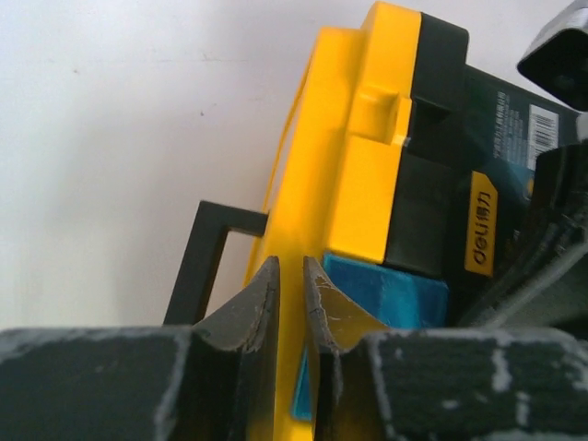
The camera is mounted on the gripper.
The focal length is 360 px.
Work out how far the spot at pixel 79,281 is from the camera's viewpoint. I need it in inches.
11.1 inches
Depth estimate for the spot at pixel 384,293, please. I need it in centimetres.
15.6 centimetres
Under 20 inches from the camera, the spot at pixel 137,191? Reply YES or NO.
YES
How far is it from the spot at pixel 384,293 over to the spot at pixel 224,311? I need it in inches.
3.4 inches
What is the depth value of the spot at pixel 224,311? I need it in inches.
3.6 inches
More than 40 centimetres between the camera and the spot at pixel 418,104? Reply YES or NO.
NO
